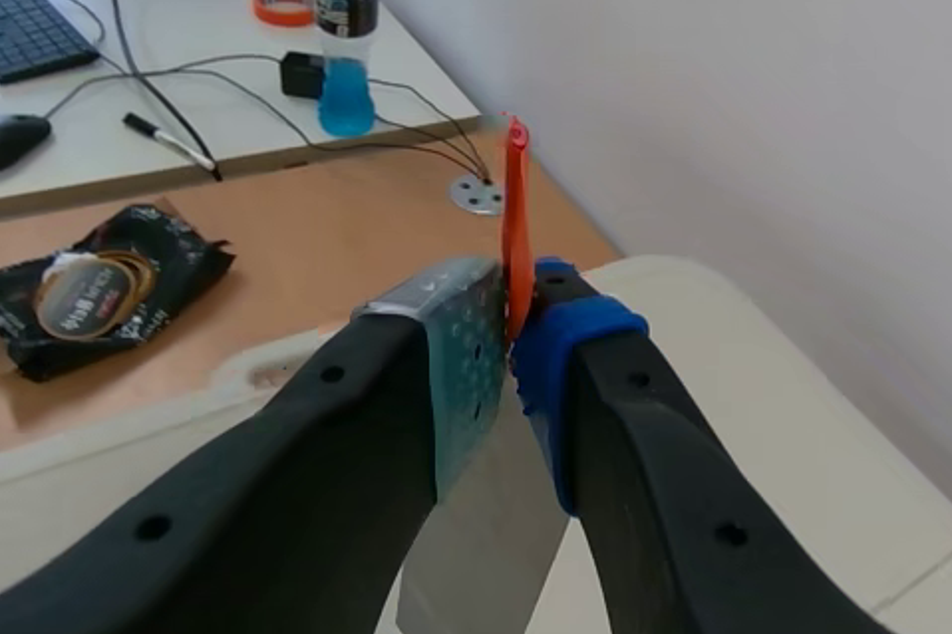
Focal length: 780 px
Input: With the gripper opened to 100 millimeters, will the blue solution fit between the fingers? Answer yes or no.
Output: yes
